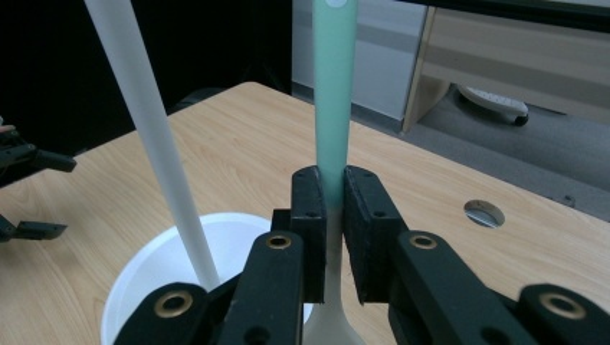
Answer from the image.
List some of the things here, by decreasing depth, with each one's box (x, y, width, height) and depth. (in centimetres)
white bowl: [101, 213, 169, 132]; 34.8 cm
white stick: [85, 0, 135, 289]; 14.3 cm

